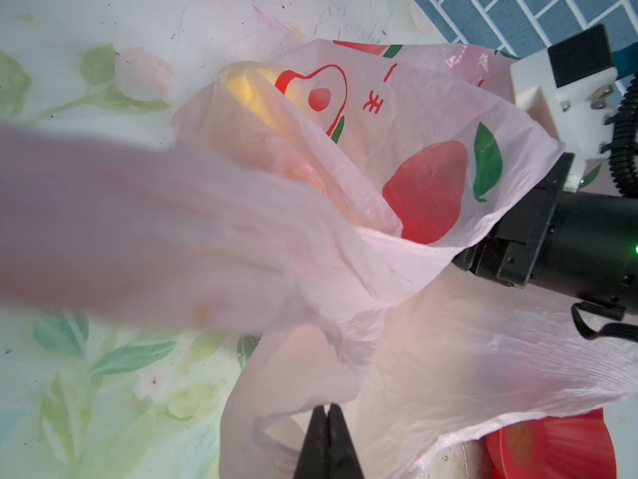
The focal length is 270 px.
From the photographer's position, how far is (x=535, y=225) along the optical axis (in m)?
0.131

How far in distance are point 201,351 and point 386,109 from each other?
208mm

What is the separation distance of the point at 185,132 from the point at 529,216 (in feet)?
0.803

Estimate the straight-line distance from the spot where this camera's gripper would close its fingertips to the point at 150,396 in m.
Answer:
0.150

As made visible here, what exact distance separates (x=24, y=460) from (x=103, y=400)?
4.1cm

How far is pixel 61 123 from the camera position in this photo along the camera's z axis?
198 millimetres

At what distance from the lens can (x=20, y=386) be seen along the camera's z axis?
152 mm

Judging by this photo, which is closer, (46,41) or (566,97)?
(566,97)

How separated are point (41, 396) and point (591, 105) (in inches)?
13.78

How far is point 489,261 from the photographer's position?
0.141 m

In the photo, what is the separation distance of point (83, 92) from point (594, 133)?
13.15 inches

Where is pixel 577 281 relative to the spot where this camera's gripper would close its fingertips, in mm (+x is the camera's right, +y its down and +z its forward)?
(127, -39, 39)

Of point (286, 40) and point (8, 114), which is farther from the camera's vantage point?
point (286, 40)

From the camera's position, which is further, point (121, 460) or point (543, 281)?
point (121, 460)

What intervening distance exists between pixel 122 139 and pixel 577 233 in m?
0.293

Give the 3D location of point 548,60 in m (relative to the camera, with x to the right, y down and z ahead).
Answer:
(0.127, -0.091, 0.153)

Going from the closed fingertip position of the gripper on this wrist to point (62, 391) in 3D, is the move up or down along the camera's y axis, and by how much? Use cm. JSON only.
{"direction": "down", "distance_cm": 2.7}

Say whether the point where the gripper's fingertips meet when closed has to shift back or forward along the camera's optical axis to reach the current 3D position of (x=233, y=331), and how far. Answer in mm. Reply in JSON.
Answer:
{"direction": "forward", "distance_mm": 120}

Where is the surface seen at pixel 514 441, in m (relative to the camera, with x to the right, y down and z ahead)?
(0.256, 0.245, 0.321)

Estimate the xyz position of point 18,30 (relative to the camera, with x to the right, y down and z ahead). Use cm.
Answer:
(-20.5, -13.4, 20.2)

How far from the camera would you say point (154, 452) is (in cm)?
16.9

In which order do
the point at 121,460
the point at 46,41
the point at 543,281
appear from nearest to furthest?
the point at 543,281 < the point at 121,460 < the point at 46,41

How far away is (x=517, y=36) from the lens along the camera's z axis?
1.540 ft

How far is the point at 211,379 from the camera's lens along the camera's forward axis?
19.5 cm

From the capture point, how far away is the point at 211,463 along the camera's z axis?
0.181 m

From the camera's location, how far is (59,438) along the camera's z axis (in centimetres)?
15.3

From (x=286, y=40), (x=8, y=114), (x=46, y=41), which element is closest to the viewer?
(x=8, y=114)
